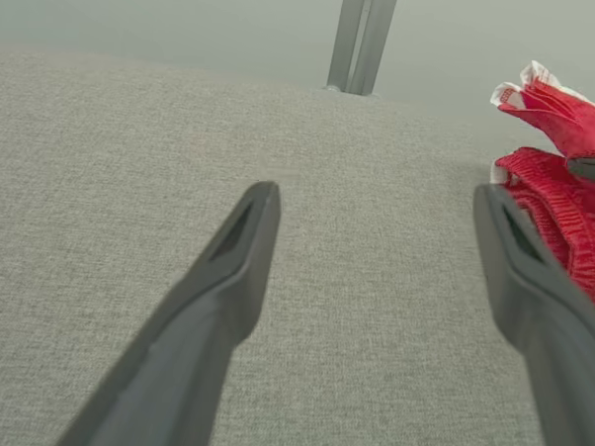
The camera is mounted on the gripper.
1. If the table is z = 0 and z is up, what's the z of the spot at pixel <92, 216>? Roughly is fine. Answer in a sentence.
Its height is 0.00m.
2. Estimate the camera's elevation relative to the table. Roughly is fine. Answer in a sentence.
The camera is at 0.20m.
